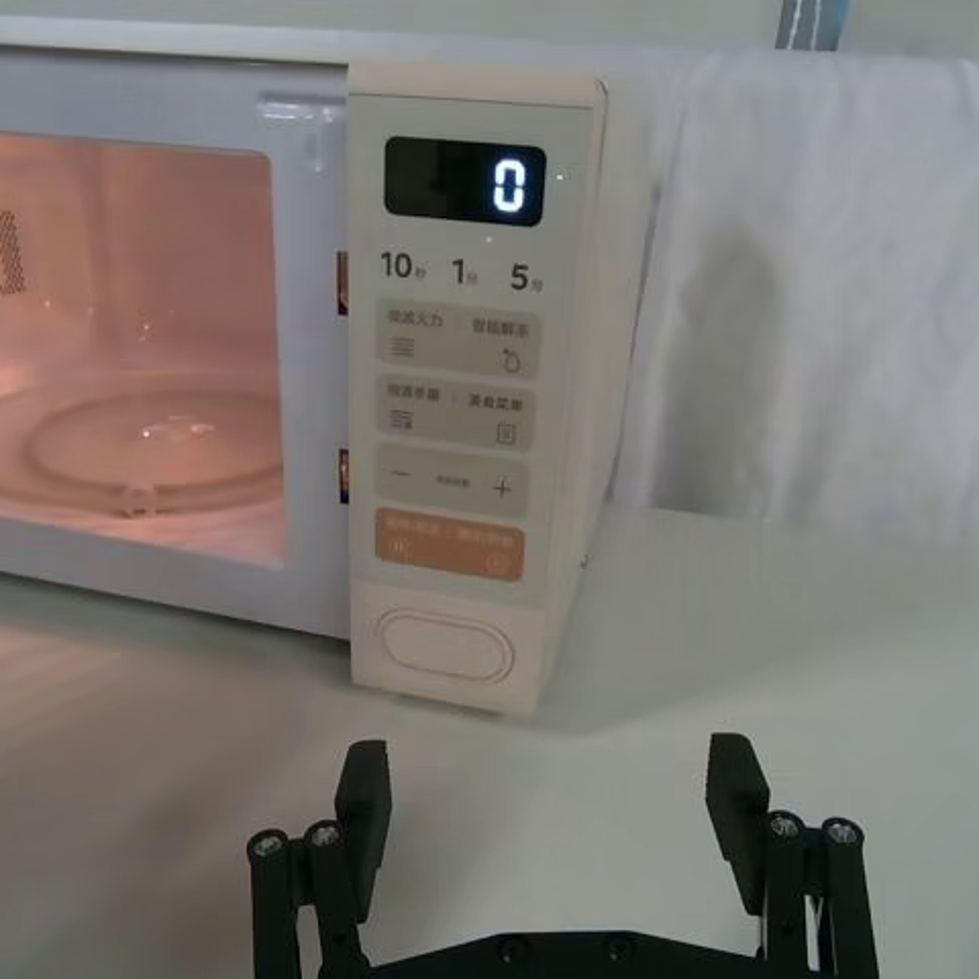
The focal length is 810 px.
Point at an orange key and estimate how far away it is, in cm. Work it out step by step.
Position in the image: (451, 545)
Endpoints: (376, 533), (524, 556)
Span in pixels = √((524 − 376)² + (556 − 533)²) = 150 px
Real span ≈ 5.8 cm
Depth = focal length × real span ÷ span in pixels = 810 × 5.8 ÷ 150 = 31.3 cm
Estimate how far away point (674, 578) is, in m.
0.47
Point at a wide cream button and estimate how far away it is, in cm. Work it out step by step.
Position in the image: (447, 649)
Endpoints: (375, 631), (513, 659)
Span in pixels = √((513 − 375)² + (659 − 631)²) = 141 px
Real span ≈ 5.8 cm
Depth = focal length × real span ÷ span in pixels = 810 × 5.8 ÷ 141 = 33.3 cm
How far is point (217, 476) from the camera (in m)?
0.44
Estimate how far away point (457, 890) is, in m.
0.27
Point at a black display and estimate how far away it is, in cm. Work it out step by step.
Position in the image: (468, 182)
Endpoints: (384, 175), (543, 187)
Span in pixels = √((543 − 384)² + (187 − 175)²) = 159 px
Real span ≈ 5.1 cm
Depth = focal length × real span ÷ span in pixels = 810 × 5.1 ÷ 159 = 26.0 cm
